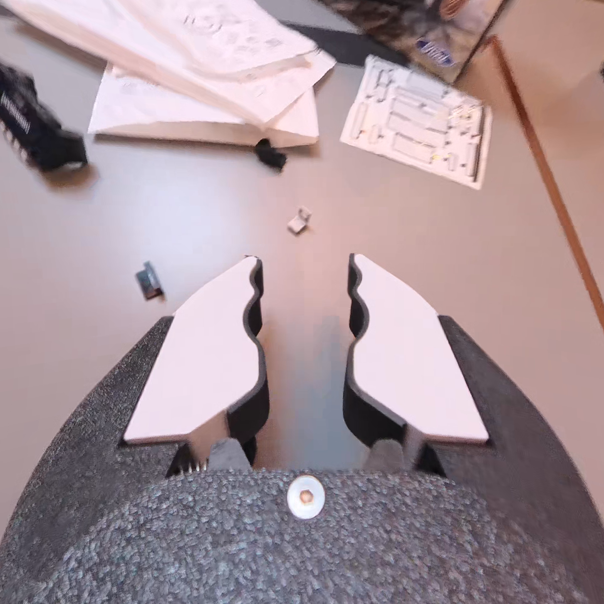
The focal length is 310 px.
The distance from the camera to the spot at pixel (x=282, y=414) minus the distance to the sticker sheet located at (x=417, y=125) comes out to -73 millimetres.
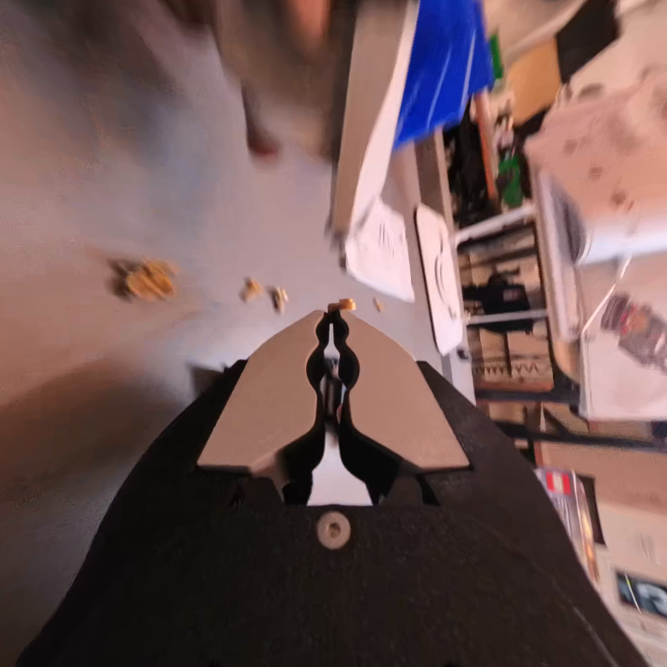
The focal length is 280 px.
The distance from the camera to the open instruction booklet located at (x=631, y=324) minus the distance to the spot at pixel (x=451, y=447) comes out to 242 millimetres.
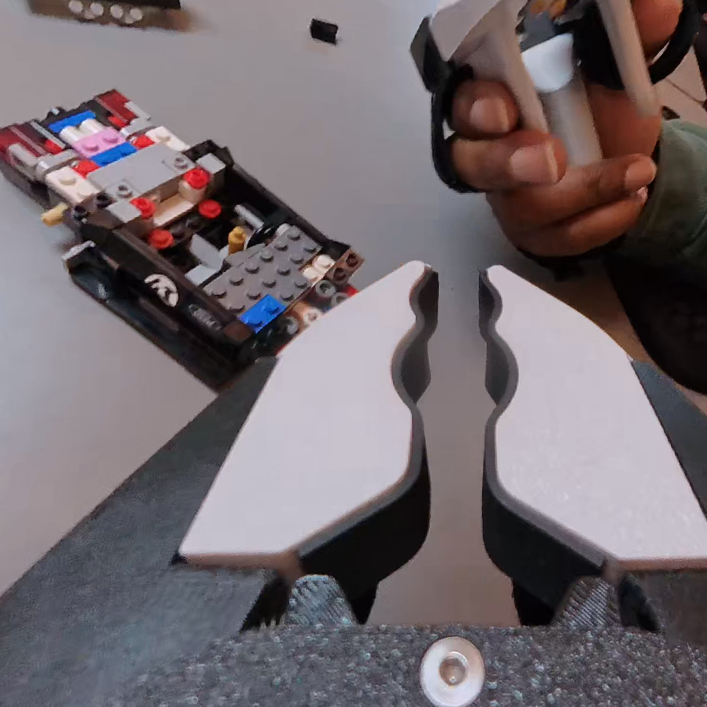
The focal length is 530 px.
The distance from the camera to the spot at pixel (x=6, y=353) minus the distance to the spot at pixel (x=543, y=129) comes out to 42 millimetres.
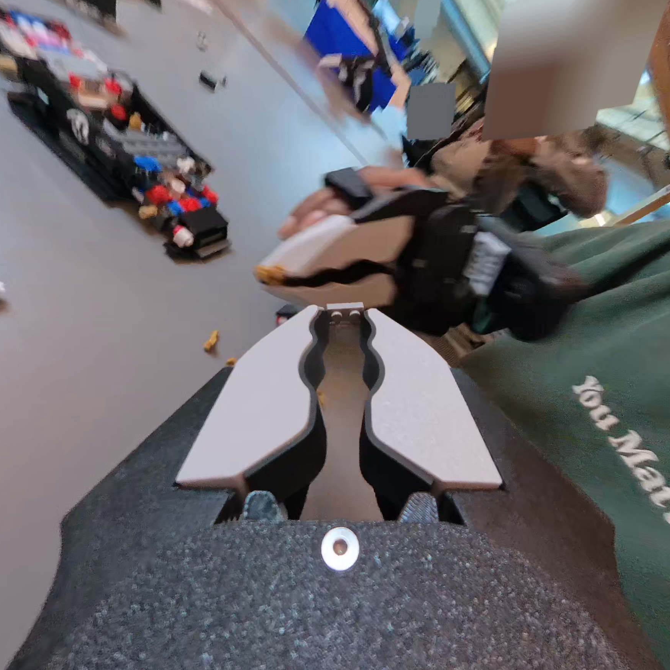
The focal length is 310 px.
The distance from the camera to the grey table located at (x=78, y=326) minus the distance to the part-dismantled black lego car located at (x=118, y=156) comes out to -28 millimetres.
